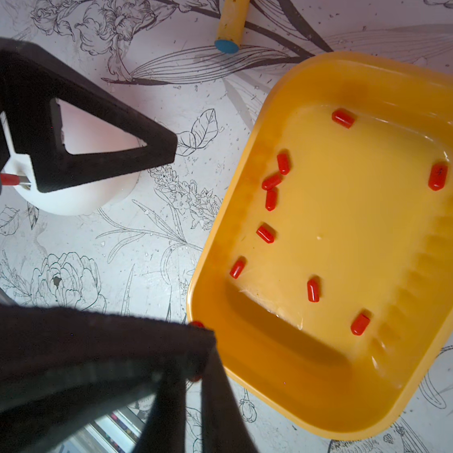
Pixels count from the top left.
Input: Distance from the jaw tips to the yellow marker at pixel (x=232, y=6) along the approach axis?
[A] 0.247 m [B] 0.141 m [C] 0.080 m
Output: A
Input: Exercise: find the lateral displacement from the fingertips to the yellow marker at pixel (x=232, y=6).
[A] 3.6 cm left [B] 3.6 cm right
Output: B
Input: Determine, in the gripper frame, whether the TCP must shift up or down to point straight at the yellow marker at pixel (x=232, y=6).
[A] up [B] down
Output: A
